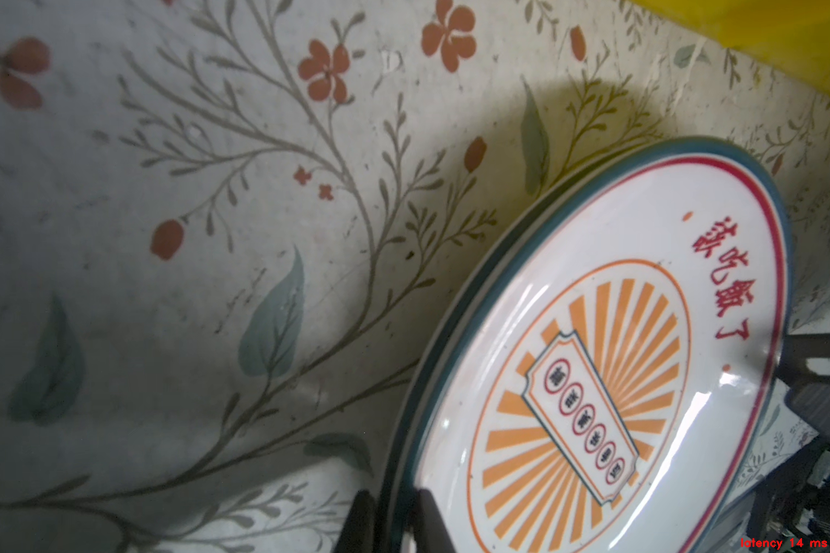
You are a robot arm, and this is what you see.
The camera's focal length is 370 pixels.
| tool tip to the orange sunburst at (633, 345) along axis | 62 mm |
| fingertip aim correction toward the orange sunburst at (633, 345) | 98 mm to the right / 6 mm up |
